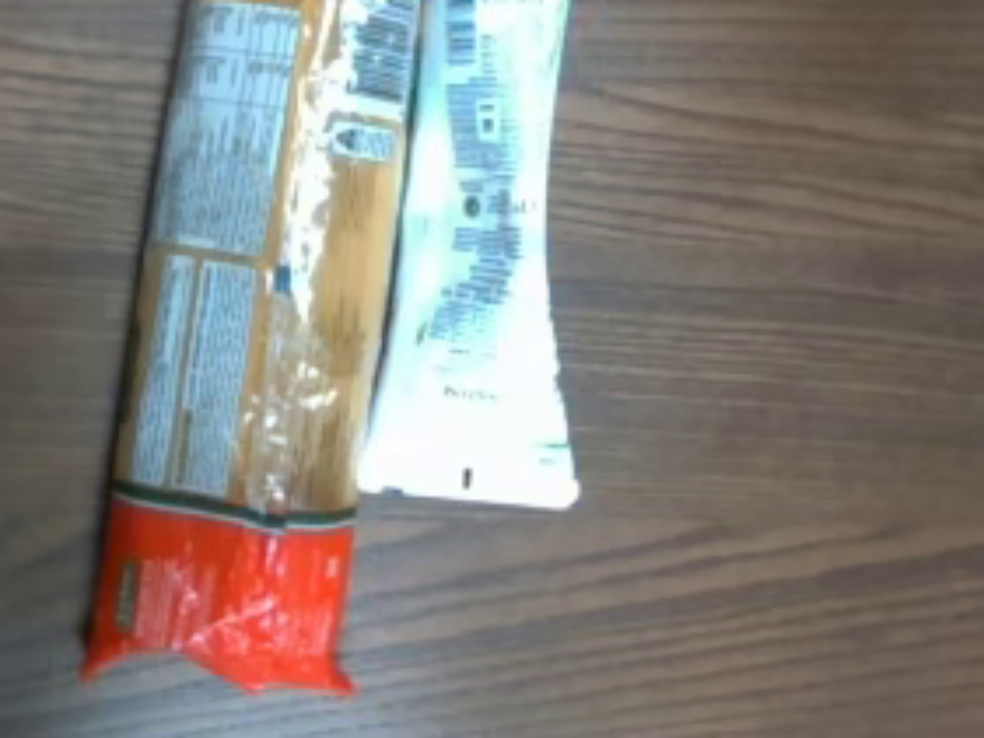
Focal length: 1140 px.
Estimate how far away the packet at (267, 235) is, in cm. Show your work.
Real size ≈ 7.9 cm
Edge pixels: (150, 219), (390, 253)
Apparent size = √((390 - 150)² + (253 - 219)²) = 242 px
Depth = focal length × real size / apparent size = 1140 × 7.9 / 242 = 37.2 cm
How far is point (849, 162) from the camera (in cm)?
44.0
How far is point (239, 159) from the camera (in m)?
0.36
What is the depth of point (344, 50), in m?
0.36
